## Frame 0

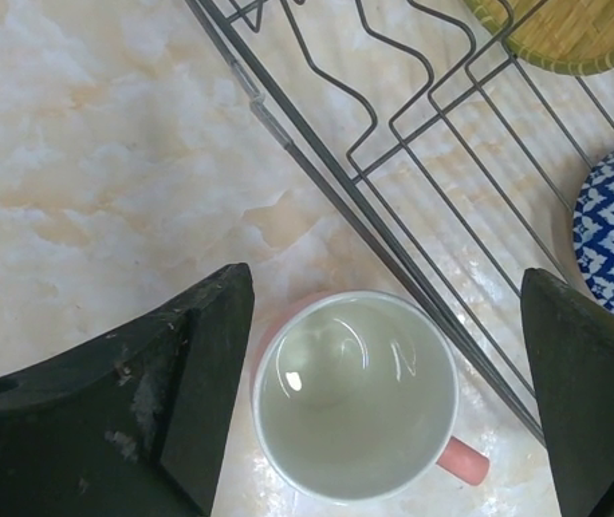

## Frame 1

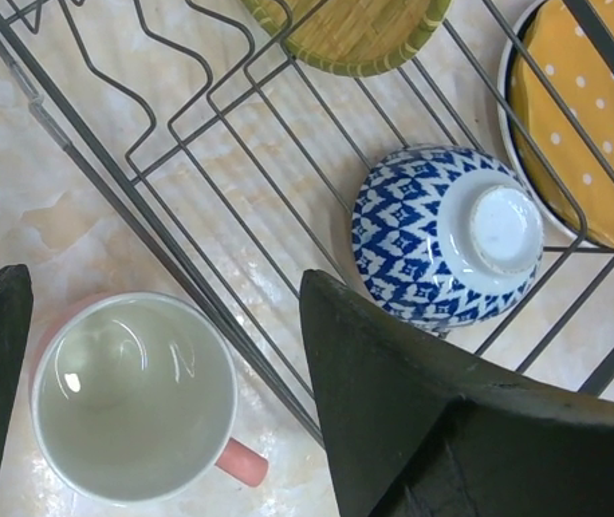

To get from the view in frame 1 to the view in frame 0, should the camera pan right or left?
left
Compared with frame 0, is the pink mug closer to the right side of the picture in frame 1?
no
